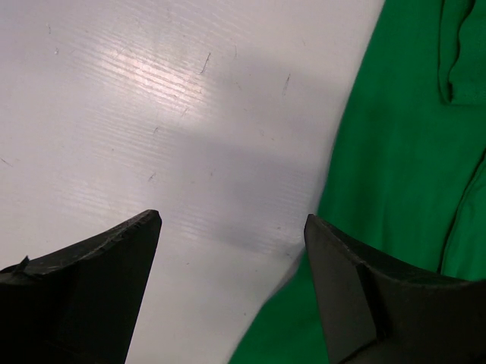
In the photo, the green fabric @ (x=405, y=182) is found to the right of the gripper.
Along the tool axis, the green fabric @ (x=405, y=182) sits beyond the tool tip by 0.08m.
